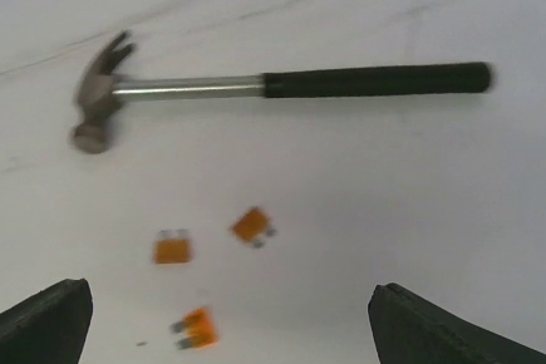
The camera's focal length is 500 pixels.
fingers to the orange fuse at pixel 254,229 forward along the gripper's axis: 0.09 m
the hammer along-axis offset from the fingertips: 0.17 m
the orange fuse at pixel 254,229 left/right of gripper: right
